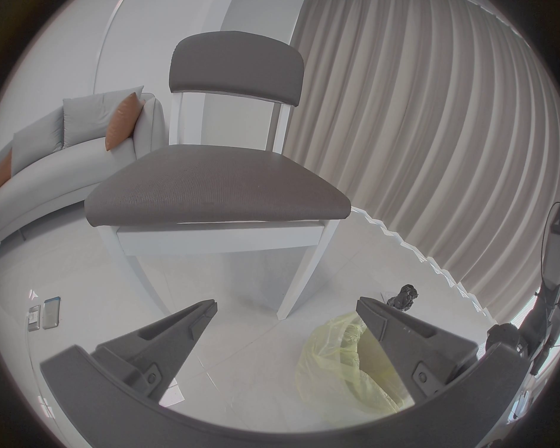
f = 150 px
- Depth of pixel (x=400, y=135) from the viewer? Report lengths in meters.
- 0.954 m.
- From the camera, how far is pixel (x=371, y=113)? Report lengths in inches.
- 41.4 in.
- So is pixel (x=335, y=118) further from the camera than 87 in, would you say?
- No.
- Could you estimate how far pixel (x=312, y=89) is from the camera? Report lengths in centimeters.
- 133.3 cm.
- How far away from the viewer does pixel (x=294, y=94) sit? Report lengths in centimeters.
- 38.0 cm.
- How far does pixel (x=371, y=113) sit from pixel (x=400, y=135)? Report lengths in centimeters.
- 32.0 cm.
